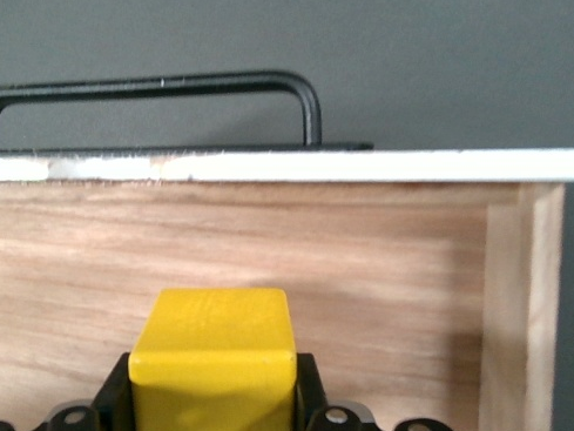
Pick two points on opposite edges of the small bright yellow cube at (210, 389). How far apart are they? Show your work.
Real span: about 4.6 cm
Opposite edges: (133, 391), (294, 387)
Span in the image = sqrt((294 - 133)^2 + (391 - 387)^2) = 161 px
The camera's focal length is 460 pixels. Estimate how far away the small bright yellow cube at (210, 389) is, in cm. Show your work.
Distance from the camera = focal length * real span / span in the image = 460 * 4.6 / 161 = 13.1 cm
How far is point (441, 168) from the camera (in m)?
0.15
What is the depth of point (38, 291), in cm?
25.2
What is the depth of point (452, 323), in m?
0.21
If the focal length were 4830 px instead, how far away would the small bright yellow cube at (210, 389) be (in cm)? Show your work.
Distance from the camera = focal length * real span / span in the image = 4830 * 4.6 / 161 = 138.0 cm
